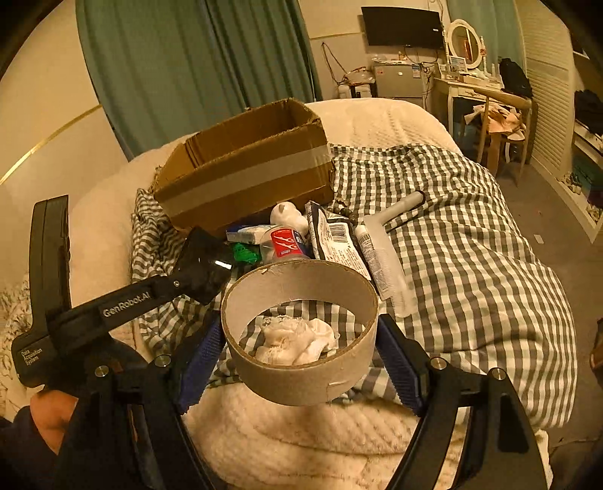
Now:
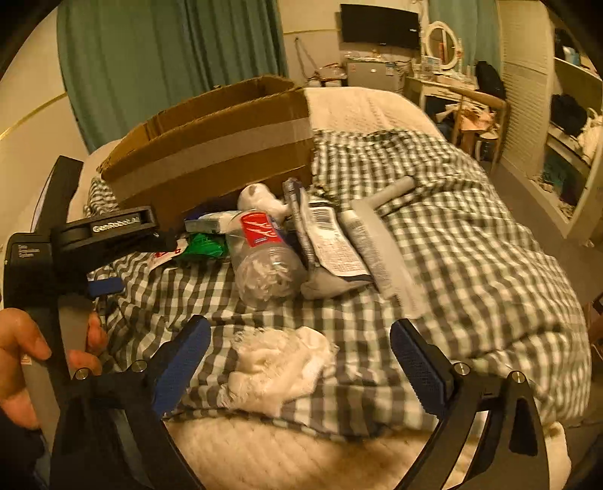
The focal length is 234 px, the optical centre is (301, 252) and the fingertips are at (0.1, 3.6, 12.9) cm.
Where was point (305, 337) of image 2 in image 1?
[316, 326]
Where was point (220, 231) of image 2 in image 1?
[255, 242]
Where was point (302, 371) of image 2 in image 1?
[308, 349]
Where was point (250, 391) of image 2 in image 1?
[270, 357]
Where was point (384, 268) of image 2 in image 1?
[384, 275]
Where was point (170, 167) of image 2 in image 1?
[212, 190]
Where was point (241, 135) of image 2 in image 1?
[270, 163]
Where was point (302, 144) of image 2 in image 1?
[322, 167]
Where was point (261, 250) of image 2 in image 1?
[285, 259]
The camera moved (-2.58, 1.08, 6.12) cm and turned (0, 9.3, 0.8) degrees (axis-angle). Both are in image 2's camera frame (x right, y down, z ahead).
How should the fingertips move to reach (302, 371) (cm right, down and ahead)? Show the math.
Same point in image 1: (308, 349)
Lens distortion: small
Without the rotation = (308, 349) rotated by (0, -9.3, -0.8) degrees = (271, 350)
Parallax in x = 271 - 302 = -31 px
Pixels from centre = 271 - 301 = -30 px
Depth = (focal length × move right - pixels from centre × move ahead) / parallax = (234 × (-2.58) - (-30) × 6.12) / (-31) = (-603.72 - (-183.6)) / (-31) = -420.12 / (-31) = 13.6 cm
Right of the camera ≈ 0.1 cm
Down from the camera ≈ 7.7 cm
Offset = (right, down, depth) - fingertips = (0.1, 7.7, 13.6) - (0.1, 3.6, 12.9) = (0.0, 4.1, 0.7) cm
Is that point where the fingertips would close? no
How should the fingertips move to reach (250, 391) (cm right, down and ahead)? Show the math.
Same point in image 1: (270, 357)
Lens distortion: too large to triangulate
Depth by eye ≈ 12.3 cm
Right of the camera ≈ -3.1 cm
Down from the camera ≈ 8.6 cm
Offset = (right, down, depth) - fingertips = (-3.1, 8.6, 12.3) - (0.1, 3.6, 12.9) = (-3.2, 5.0, -0.6) cm
Is that point where the fingertips would close? no
